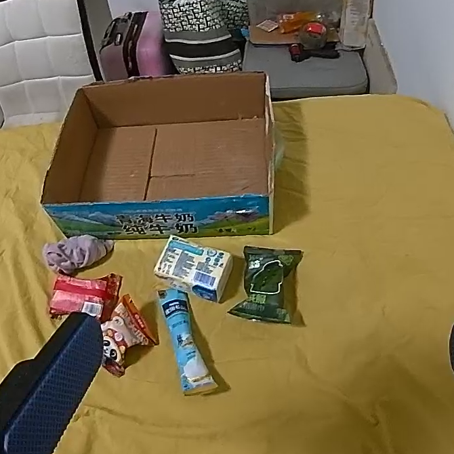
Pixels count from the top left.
Query: Sweeping the white tissue pack farther from the red packet at pixel [82, 295]: fingers go on which side of the white tissue pack, left or right, in the camera view?
Result: left
Query: Suppose a gust pushed the white tissue pack rightward in the camera's view. Would that bring it nearer to the green packet at pixel [267, 286] side to side?
Result: yes
Query: Turning the picture 90 degrees clockwise into portrait, which half would hold the pink suitcase at pixel [133, 45], the top or bottom?
Result: top
Query: If this photo were flipped vertically, which side of the green packet at pixel [267, 286] would the red packet at pixel [82, 295] appear on, right or left?
Result: left
